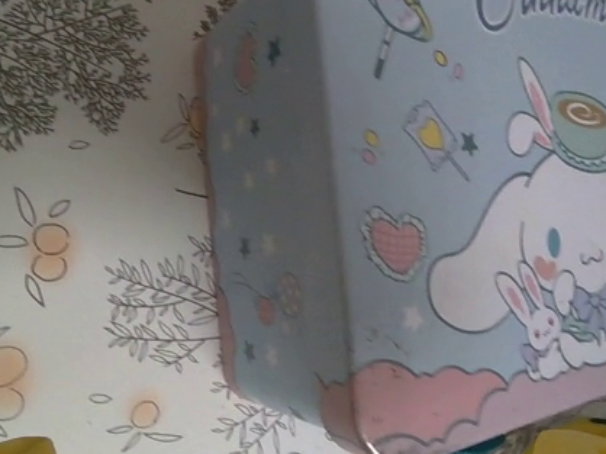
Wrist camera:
**Question:** From where the camera stands, is the surface at (x=103, y=401) or the surface at (x=345, y=337) closer?
**Answer:** the surface at (x=345, y=337)

**Question:** Looking at this photo, what's the depth of the surface at (x=339, y=270)?
**Answer:** 119 millimeters

**Question:** depth from camera for the surface at (x=283, y=95)
**Answer:** 135 millimeters

**Question:** Give an estimate of the distance between the surface at (x=103, y=202) and the surface at (x=41, y=48).
**Answer:** 47 millimeters

**Question:** For the surface at (x=103, y=202) and the surface at (x=451, y=316), whose distance to the camera is larger?
**Answer:** the surface at (x=103, y=202)

**Question:** camera to the surface at (x=41, y=48) distance pls
**Answer:** 162 millimeters

